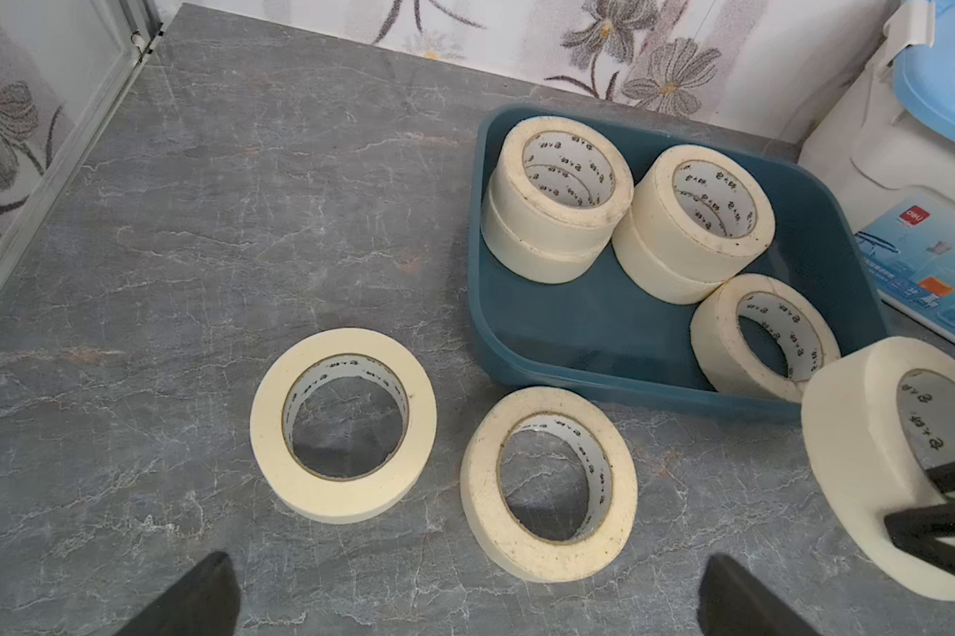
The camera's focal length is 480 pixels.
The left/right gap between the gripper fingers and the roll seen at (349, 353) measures 7.7 cm left.
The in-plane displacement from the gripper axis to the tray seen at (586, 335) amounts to 10.6 cm right and 11.4 cm down.
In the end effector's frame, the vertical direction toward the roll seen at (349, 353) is down.
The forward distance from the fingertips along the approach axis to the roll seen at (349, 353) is 21.6 cm.
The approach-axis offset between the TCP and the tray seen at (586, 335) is 29.3 cm.
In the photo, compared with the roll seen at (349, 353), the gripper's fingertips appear lower.
